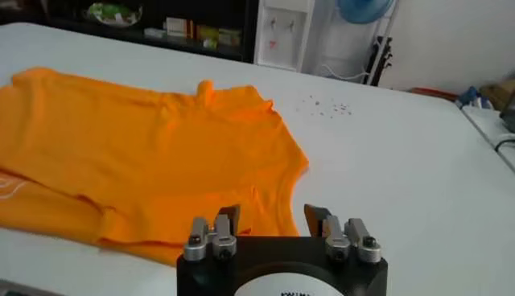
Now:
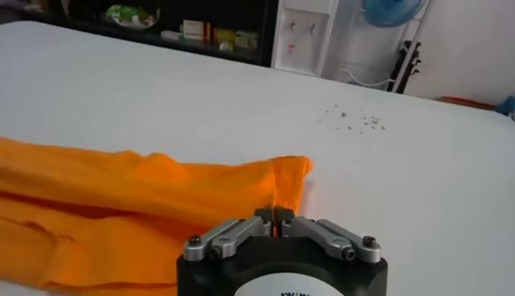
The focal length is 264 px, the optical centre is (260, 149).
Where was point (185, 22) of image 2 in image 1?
[168, 19]
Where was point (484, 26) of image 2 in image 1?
[446, 23]
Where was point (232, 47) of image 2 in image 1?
[216, 44]
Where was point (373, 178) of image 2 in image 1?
[339, 151]
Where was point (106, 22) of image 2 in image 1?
[88, 20]
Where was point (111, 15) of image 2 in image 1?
[93, 13]
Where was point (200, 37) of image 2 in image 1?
[184, 34]
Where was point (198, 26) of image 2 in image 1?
[181, 23]
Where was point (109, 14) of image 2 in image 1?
[90, 11]
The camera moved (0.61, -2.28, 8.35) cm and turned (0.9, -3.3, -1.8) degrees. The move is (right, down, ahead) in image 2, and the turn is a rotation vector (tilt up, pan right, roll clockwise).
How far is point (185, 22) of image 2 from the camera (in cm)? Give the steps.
Same point in image 1: (168, 19)
Lens distortion: small
With the camera's turn undone = (168, 19) rotated by (-0.9, 3.3, 1.8) degrees = (189, 24)
Shift in x = 189 - 185 = 4 px, too small to triangulate
Depth by eye ≈ 178.4 cm
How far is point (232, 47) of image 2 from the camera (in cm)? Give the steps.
Same point in image 1: (216, 44)
Lens distortion: small
With the camera's turn undone = (216, 44) rotated by (-0.9, 3.3, 1.8) degrees = (235, 48)
Shift in x = 235 - 232 = 3 px, too small to triangulate
Depth by eye ≈ 173.4 cm
